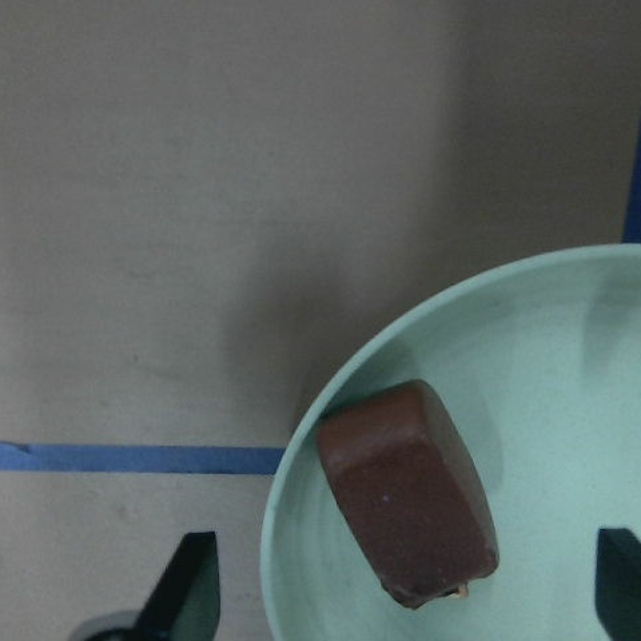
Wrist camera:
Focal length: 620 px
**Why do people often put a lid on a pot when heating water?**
To make it boil faster

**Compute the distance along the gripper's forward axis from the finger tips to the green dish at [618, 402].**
0.040 metres

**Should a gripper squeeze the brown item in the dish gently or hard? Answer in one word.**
Gently

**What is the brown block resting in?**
It is resting in a pale green round dish.

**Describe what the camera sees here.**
A pale green round dish sits on a plain, dull-coloured surface with a brown block-shaped item inside it. Strips of blue tape or similar lines mark the surface, and dark gripper fingers show at the lower edges.

